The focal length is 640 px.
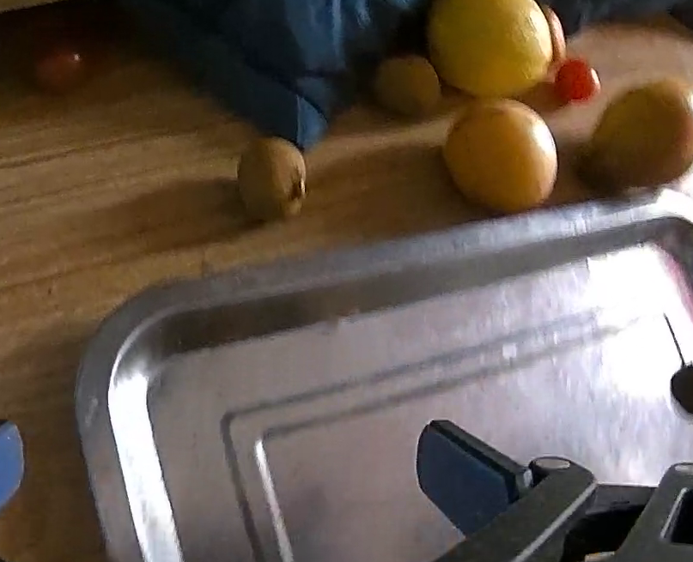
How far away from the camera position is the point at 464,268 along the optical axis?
245 mm

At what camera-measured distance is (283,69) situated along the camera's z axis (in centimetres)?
24.2

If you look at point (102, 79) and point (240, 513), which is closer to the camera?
point (240, 513)

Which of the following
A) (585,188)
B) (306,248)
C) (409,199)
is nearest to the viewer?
(306,248)

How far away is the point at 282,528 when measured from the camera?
198 mm

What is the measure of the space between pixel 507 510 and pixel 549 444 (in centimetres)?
16.1

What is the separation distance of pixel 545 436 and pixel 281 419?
106 mm

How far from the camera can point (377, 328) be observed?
234mm

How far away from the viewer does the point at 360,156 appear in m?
0.265

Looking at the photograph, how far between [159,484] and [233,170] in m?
0.123

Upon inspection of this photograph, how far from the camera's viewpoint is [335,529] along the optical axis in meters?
0.203

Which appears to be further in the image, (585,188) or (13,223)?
(585,188)

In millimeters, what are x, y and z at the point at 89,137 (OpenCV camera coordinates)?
(-100, -57, 233)

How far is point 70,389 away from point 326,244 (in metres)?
0.109

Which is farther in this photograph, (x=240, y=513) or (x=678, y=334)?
(x=678, y=334)

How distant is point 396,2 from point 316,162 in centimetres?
7.7

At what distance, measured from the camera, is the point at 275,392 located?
21.4 cm

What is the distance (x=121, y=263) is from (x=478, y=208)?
15.1 cm

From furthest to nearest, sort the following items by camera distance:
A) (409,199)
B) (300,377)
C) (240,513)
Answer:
(409,199), (300,377), (240,513)

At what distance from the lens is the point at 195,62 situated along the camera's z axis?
24.4cm

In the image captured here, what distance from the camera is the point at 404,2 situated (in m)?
0.253

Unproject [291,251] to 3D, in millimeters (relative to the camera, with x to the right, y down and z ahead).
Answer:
(-21, -11, 240)

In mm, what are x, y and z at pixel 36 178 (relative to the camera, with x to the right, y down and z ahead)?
(-117, -40, 221)
